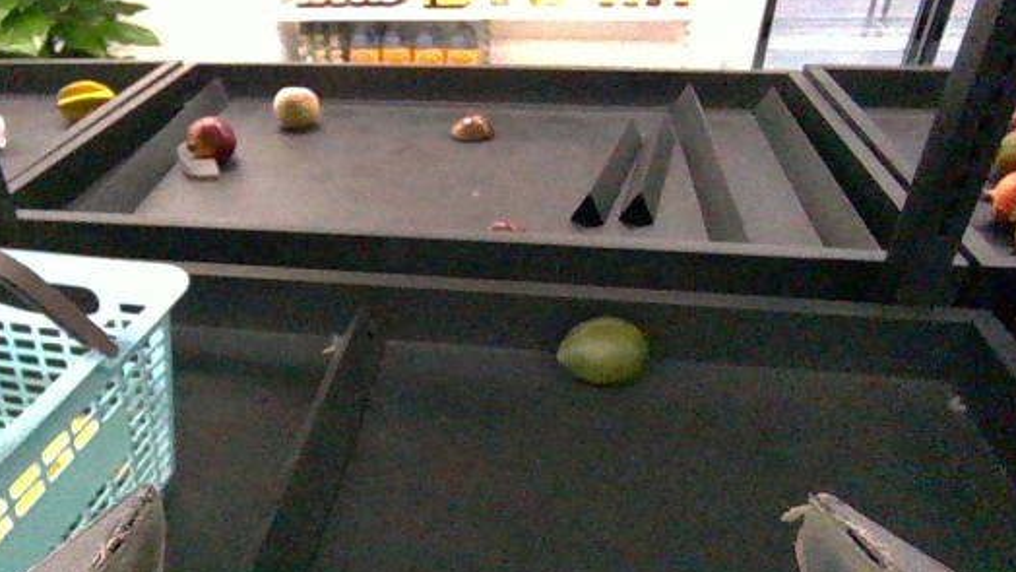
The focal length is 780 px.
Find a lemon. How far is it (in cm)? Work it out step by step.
Pixel: (603, 349)
Endpoints: (566, 338), (645, 364)
Size in pixels = √((645 − 566)² + (364 − 338)²) = 83 px
Actual size ≈ 8.3 cm
Depth = focal length × actual size ÷ size in pixels = 780 × 8.3 ÷ 83 = 78.0 cm
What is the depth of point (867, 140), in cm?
105.6
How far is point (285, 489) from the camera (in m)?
0.579
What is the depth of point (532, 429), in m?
0.732
